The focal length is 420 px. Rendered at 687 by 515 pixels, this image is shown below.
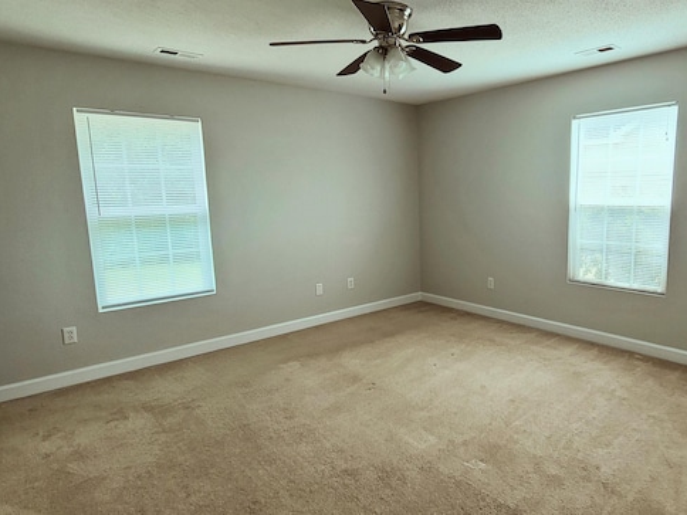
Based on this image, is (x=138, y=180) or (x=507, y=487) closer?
(x=507, y=487)

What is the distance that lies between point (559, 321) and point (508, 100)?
2.27m

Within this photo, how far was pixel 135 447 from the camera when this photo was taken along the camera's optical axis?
2366 mm

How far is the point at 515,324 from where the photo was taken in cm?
449

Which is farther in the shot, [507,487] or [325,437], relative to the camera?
[325,437]

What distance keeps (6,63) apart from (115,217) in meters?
1.22

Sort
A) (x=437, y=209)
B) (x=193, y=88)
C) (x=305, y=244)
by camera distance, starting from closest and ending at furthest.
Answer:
(x=193, y=88)
(x=305, y=244)
(x=437, y=209)

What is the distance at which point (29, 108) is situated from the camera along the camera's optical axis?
112 inches

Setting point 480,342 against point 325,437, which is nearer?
point 325,437

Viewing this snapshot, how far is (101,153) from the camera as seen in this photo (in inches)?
123

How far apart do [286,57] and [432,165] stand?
2.53 m

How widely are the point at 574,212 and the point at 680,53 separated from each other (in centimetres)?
140

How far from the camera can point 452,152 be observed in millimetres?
4920

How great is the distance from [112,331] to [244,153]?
190cm

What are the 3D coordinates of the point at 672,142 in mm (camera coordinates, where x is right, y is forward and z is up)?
(2534, 3356, 890)

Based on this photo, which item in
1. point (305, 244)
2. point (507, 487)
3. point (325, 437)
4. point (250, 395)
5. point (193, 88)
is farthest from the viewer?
point (305, 244)

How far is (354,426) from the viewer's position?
2.57m

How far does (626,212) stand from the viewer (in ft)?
12.1

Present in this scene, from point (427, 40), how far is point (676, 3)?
1.49m

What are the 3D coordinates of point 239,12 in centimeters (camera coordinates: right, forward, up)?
(-59, 234, 138)

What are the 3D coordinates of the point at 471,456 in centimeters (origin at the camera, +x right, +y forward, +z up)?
(68, 226, -106)

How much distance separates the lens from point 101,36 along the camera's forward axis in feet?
8.70

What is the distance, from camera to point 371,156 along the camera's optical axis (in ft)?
15.9
